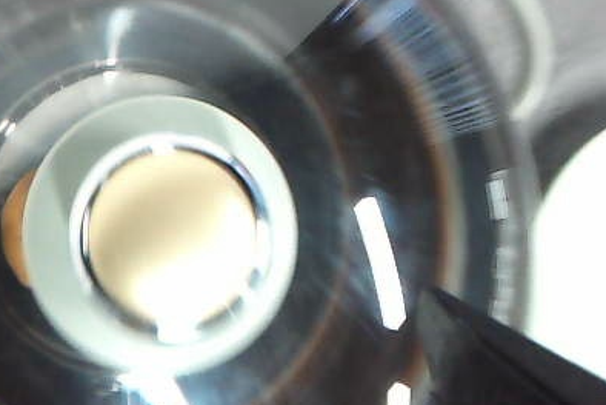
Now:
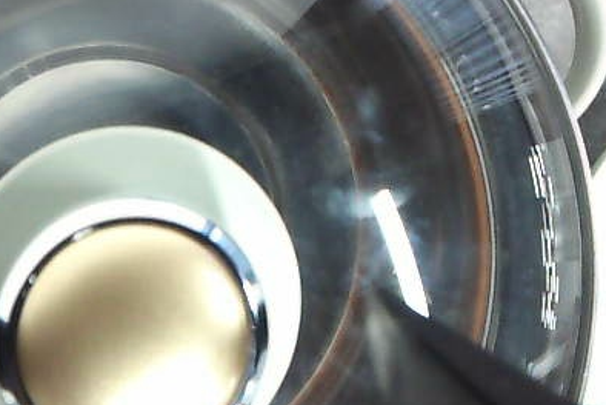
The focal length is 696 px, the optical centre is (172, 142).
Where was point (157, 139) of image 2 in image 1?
[189, 105]
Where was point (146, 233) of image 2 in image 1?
[183, 159]
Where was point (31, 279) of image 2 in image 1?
[101, 185]
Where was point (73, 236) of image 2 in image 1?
[131, 157]
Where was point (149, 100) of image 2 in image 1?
hidden
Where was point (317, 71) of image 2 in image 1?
[309, 86]
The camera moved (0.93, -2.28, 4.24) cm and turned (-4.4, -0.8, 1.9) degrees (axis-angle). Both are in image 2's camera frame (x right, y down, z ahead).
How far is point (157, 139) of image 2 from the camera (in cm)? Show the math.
Match in image 1: (189, 105)
Lens distortion: small
Without the rotation = (189, 105) rotated by (4.4, 0.8, -1.9) degrees = (197, 50)
Parallax in y = 50 - 139 = -89 px
Pixels from centre = 50 - 142 = -92 px
Depth = (focal length · move down - pixels from centre · move ahead) / parallax = (696 · (-2.28) - (-92) · 4.24) / (-89) = (-1586.88 - (-390.08)) / (-89) = -1196.8 / (-89) = 13.4 cm
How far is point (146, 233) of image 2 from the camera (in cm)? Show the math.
Match in image 1: (183, 159)
Lens distortion: small
Without the rotation = (183, 159) rotated by (4.4, 0.8, -1.9) degrees = (192, 105)
Parallax in y = 105 - 233 = -128 px
Pixels from centre = 105 - 142 = -37 px
Depth = (focal length · move down - pixels from centre · move ahead) / parallax = (696 · (-2.28) - (-37) · 4.24) / (-128) = (-1586.88 - (-156.88)) / (-128) = -1430 / (-128) = 11.2 cm
